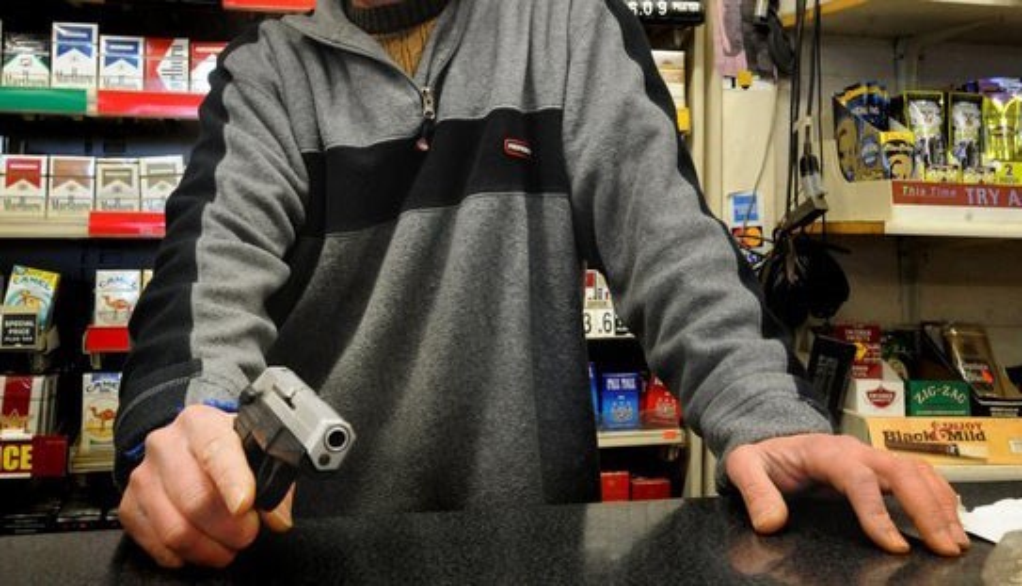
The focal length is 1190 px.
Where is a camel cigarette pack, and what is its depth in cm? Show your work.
Position in the image: (98, 411)
Endpoints: (91, 451), (102, 374)
Size in pixels = √((102 − 91)² + (451 − 374)²) = 78 px
True size ≈ 8.5 cm
Distance = focal length × true size / size in pixels = 1190 × 8.5 / 78 = 129.7 cm
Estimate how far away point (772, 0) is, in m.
1.386
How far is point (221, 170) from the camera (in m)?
0.648
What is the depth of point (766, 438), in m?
0.544
